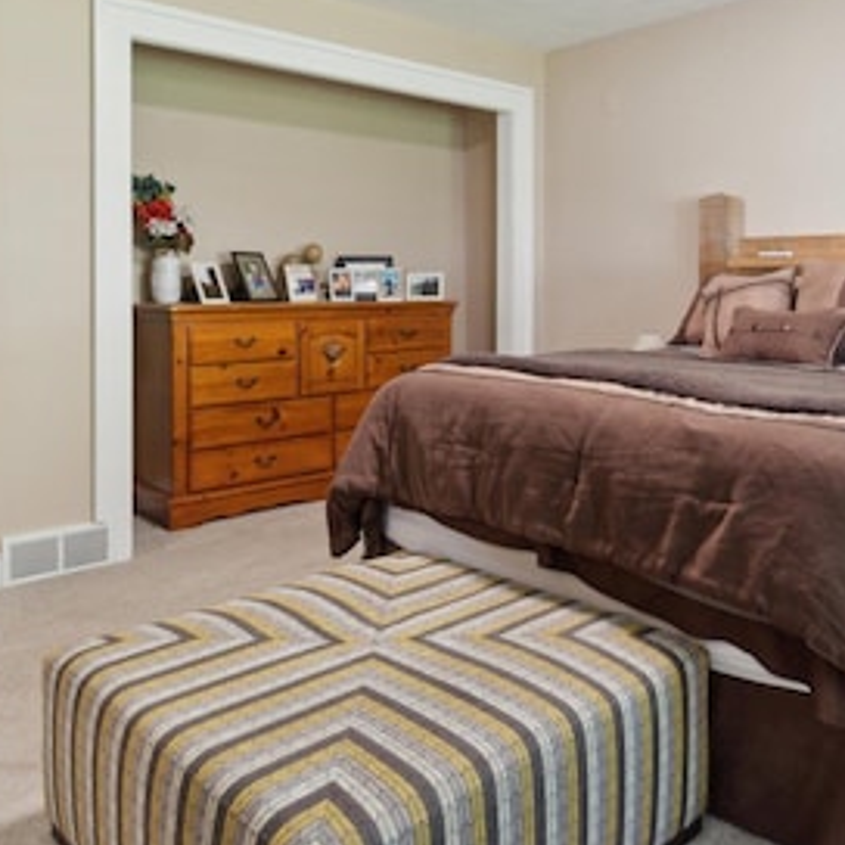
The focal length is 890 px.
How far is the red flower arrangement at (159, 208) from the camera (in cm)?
403.9
